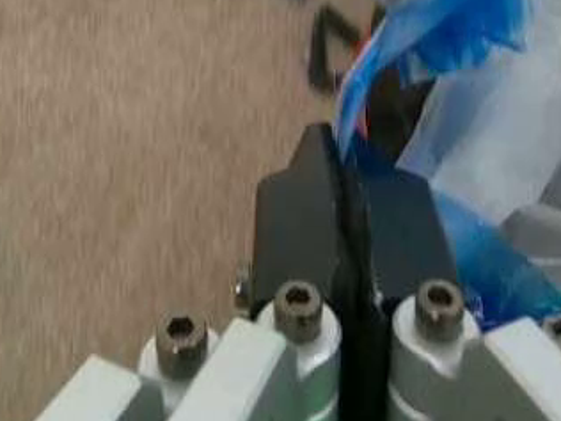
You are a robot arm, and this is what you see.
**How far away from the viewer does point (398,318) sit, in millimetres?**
about 96 mm

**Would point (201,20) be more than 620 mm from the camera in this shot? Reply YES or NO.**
NO

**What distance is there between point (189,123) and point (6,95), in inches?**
about 5.2 in

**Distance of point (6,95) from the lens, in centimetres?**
about 41.4 cm

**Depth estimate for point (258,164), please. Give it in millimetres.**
about 446 mm

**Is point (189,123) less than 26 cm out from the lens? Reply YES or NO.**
NO

